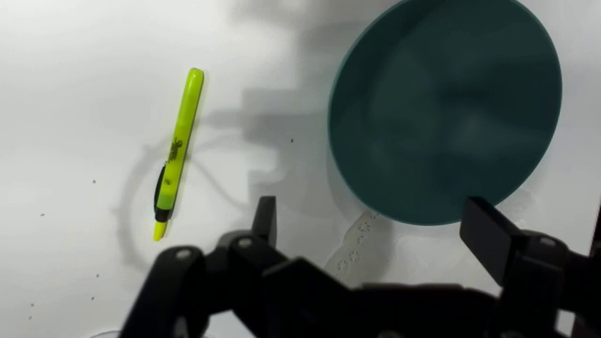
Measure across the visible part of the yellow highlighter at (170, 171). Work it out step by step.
Physical size ≈ 16.7 cm
Edge pixels: (154, 240), (195, 68)
Size in the image = √((195 - 154)² + (240 - 68)²) = 177 px
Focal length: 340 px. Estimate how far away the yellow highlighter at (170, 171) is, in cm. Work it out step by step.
Depth = focal length · physical size / size in the image = 340 · 16.7 / 177 = 32.1 cm
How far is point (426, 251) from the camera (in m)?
0.374
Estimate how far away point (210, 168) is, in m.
0.322
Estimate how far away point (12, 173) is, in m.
0.306
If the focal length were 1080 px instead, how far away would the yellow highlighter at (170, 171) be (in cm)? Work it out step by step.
Depth = focal length · physical size / size in the image = 1080 · 16.7 / 177 = 101.9 cm
